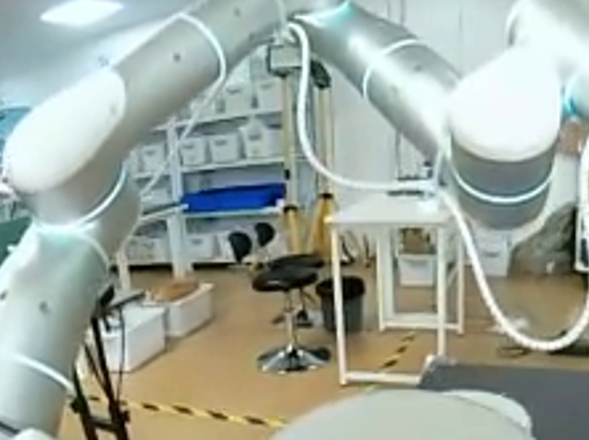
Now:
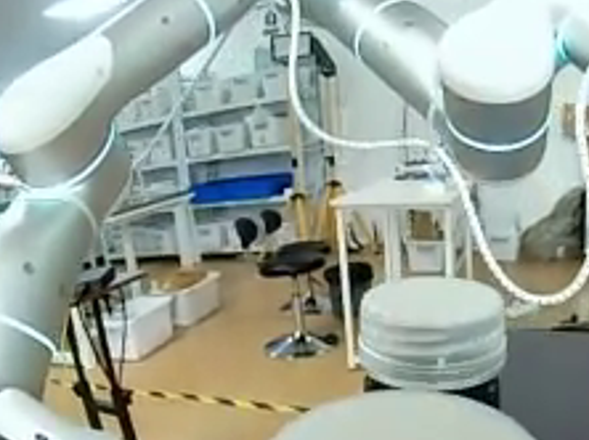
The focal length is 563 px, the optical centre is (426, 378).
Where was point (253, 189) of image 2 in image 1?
[246, 200]
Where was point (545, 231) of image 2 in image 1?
[536, 247]
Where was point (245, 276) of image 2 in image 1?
[237, 289]
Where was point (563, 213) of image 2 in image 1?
[554, 228]
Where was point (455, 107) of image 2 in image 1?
[462, 160]
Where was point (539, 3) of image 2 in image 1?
[547, 56]
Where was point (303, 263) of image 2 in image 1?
[296, 279]
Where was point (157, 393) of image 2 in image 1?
[151, 405]
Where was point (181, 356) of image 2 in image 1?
[174, 367]
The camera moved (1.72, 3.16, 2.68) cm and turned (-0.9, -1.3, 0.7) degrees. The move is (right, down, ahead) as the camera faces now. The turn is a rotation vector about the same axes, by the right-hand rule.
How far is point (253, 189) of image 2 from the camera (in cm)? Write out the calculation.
In image 1: (246, 200)
Lens distortion: too large to triangulate
Estimated depth ≈ 393.0 cm
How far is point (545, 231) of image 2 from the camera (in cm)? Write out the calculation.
In image 1: (536, 247)
Lens distortion: small
Without the rotation = (536, 247) rotated by (0.9, 1.3, -0.7) degrees = (548, 236)
Disparity in y = 236 - 231 = 5 px, too small to triangulate
Estimated depth ≈ 411.4 cm
